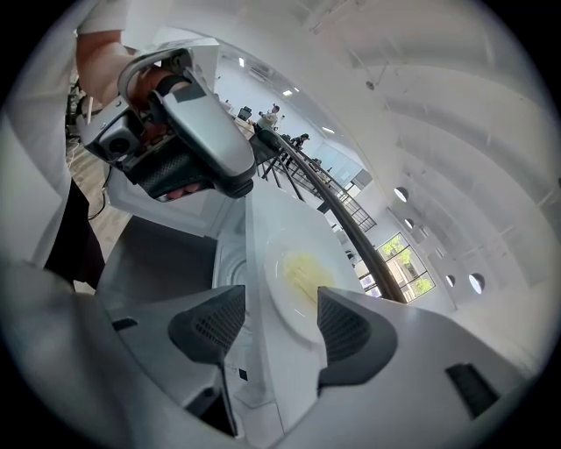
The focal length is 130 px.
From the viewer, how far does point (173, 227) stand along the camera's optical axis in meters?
0.335

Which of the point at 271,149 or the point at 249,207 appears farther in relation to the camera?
the point at 271,149

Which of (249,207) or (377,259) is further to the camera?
(377,259)

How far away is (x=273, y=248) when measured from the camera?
17.3 cm

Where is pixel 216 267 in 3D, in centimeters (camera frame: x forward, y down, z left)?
(31.9, 11.1, 16.4)

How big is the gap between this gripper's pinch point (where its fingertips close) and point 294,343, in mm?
77

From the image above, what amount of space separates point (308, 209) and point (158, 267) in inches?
16.87

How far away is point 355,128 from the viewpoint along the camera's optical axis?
8.790ft

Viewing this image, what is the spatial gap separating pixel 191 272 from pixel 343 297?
367 mm

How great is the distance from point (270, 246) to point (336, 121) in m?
3.805

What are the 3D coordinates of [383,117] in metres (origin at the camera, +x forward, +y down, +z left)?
(2.338, -2.785, -2.704)

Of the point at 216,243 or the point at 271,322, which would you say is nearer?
the point at 271,322

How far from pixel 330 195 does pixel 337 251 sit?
0.650 meters

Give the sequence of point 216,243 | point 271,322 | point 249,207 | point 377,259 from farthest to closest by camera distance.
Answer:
point 377,259, point 216,243, point 249,207, point 271,322

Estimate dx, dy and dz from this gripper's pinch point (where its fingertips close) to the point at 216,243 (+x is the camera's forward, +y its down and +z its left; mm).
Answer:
(296, 8, 196)

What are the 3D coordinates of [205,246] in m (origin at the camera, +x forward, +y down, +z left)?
(0.374, 0.069, 0.225)

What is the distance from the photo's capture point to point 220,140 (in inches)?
2.76

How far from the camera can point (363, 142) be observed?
115.17 inches

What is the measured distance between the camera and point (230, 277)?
0.308m

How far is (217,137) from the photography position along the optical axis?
0.069 metres

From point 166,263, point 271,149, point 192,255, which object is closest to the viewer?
point 166,263

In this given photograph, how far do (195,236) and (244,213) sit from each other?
17.9 cm

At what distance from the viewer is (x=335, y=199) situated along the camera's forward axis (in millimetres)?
826

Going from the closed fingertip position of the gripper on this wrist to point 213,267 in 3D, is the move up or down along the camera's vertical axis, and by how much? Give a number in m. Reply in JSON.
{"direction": "down", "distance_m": 0.072}

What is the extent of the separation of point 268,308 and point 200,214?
32.1 centimetres

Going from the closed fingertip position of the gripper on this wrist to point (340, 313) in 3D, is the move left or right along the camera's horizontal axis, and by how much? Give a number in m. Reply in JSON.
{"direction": "right", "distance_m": 0.042}

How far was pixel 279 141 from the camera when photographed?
1566 millimetres
